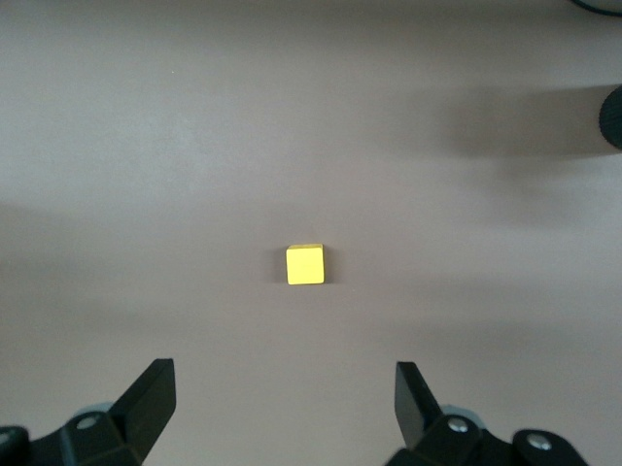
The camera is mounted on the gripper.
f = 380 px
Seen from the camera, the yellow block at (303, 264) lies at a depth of 52cm.
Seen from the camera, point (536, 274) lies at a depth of 55cm.
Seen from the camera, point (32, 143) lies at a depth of 57cm.
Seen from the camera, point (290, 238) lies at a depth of 57cm.
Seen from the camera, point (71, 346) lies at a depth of 60cm.
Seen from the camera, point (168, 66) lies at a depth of 55cm.
